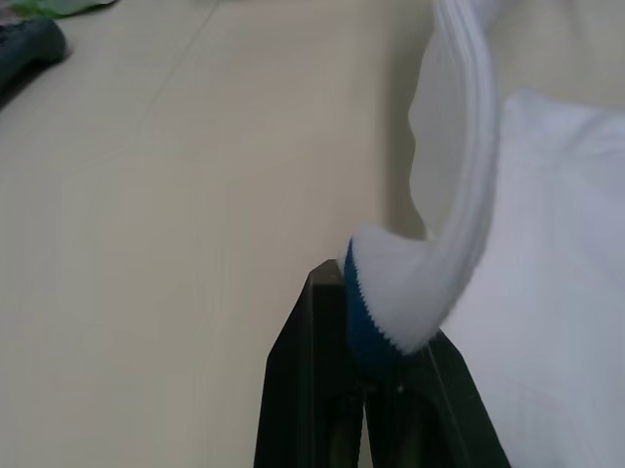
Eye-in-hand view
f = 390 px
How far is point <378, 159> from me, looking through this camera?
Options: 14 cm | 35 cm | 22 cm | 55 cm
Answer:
22 cm
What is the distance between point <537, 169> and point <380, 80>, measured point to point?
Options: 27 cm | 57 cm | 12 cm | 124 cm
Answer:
12 cm
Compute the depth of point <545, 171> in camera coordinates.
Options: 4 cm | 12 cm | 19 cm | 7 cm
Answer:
19 cm
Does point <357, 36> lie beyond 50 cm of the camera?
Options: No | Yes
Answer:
No
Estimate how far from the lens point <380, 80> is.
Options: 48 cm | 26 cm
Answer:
26 cm
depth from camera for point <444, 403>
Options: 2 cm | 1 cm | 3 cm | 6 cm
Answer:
6 cm
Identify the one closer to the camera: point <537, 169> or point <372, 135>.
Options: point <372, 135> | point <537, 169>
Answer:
point <537, 169>
